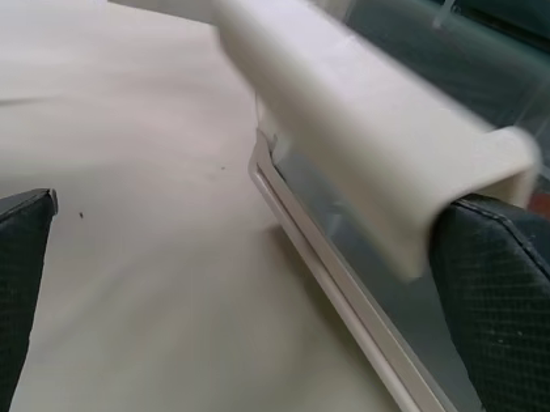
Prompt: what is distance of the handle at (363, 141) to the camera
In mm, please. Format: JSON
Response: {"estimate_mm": 108}

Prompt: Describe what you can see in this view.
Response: A pale, off-white plastic piece shaped like a handle or cover runs diagonally across the upper right, touching your dark right finger. Beneath it is a clear or greyish panel with a light-coloured rim, and a smooth off-white surface fills much of the left and centre. The tip of your other dark finger shows at the left edge.

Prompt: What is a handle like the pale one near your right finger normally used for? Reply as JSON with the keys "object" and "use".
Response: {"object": "handle", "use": "gripping to pull or push something open or closed"}

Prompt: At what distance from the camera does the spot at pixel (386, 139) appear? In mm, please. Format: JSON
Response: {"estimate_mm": 105}

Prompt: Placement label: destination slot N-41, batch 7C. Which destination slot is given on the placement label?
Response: N-41

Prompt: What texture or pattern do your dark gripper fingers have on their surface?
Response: A fine grid-like texture

